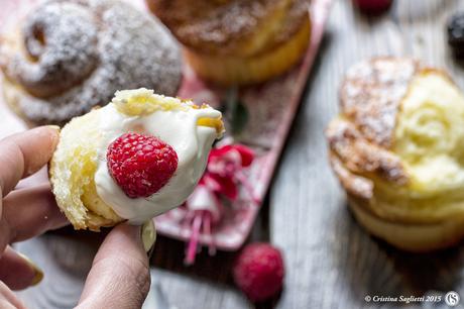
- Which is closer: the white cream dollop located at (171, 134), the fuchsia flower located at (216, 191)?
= white cream dollop
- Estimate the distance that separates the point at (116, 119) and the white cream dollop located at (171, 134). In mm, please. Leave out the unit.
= 17
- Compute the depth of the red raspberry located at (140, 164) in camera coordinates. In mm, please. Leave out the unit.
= 265
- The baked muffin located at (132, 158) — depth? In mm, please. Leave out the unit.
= 266
